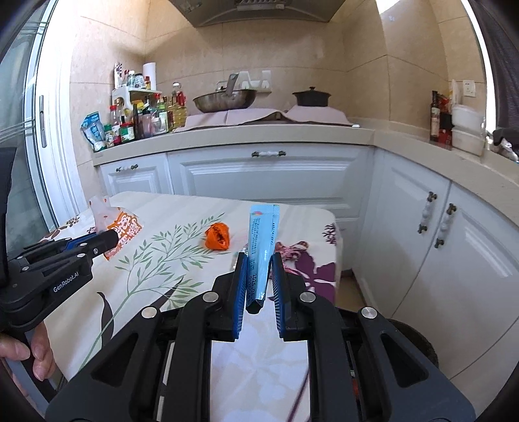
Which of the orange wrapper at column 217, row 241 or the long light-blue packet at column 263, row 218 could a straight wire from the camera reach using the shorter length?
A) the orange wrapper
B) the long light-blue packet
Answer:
B)
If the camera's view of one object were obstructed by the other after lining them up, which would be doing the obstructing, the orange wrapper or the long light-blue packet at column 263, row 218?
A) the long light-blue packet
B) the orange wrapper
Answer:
A)
